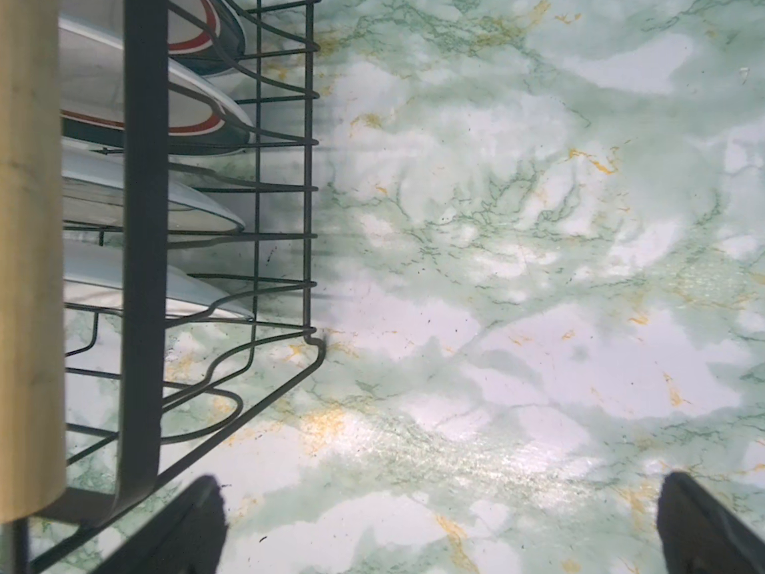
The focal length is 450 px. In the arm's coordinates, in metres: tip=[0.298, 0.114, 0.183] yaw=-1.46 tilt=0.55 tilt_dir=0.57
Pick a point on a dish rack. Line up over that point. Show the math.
Dish rack: pixel (254, 261)
Where the gripper would land: (511, 343)
Error right in the picture ≈ -0.177 m
Error up in the picture ≈ 0.044 m
Picture right, in the arm's axes = (cos(yaw), sin(yaw)) = (cos(-1.46), sin(-1.46)) = (0.111, -0.994)
Picture up, in the arm's axes = (-sin(yaw), cos(yaw)) = (0.994, 0.111)
Move = error right × picture right + error up × picture up = -0.177 × (0.111, -0.994) + 0.044 × (0.994, 0.111) = (0.024, 0.181) m
Goal = tip + move = (0.298, 0.114) + (0.024, 0.181) = (0.322, 0.295) m
Distance to move = √(0.024² + 0.181²) = 0.183 m
Lined up already (within 0.02 m)? 0.183 ≥ 0.02, so no
